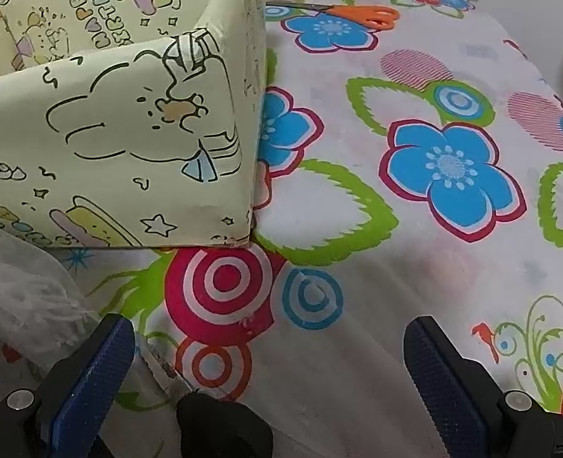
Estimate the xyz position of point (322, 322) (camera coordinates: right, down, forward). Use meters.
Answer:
(0.016, 0.036, 0.145)

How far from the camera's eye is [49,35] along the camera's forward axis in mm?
208

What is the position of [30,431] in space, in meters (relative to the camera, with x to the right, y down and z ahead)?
(-0.053, 0.044, 0.062)

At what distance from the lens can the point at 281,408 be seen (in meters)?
0.127

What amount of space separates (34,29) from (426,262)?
28.4 centimetres

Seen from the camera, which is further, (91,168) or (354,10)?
(354,10)

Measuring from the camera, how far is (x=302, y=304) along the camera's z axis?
0.150 metres

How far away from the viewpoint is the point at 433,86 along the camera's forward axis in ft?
0.762

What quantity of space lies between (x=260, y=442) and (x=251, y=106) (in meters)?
0.125

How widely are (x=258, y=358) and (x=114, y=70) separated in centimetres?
10.9

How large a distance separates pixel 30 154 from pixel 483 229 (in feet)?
0.629

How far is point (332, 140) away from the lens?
0.204m

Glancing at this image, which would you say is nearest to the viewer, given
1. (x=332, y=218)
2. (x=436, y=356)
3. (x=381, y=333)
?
(x=436, y=356)

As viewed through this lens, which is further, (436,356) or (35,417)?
(436,356)

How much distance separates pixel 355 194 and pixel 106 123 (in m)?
0.117

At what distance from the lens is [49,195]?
0.424 feet

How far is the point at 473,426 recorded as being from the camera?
68 millimetres

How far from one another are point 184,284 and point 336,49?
20.7 cm

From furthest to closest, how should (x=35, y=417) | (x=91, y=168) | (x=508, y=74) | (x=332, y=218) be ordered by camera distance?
(x=508, y=74) → (x=332, y=218) → (x=91, y=168) → (x=35, y=417)

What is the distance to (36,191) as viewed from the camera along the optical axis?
12.7 centimetres

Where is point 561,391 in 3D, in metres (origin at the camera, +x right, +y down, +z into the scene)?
(0.115, 0.067, 0.117)

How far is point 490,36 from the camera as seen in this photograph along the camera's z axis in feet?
0.931

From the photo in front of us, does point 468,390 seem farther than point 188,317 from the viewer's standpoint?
No
